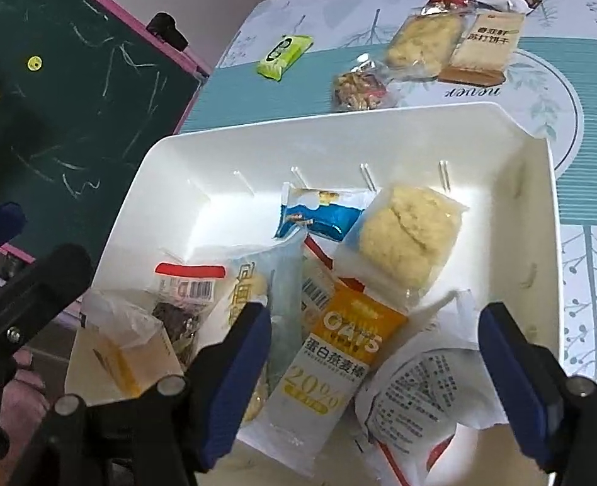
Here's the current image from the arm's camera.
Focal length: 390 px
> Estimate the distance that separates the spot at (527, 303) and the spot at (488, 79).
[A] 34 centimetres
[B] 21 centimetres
[B] 21 centimetres
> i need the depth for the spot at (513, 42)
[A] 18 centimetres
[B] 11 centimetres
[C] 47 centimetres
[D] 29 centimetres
[D] 29 centimetres
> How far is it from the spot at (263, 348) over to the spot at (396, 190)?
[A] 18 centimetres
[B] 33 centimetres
[A] 18 centimetres
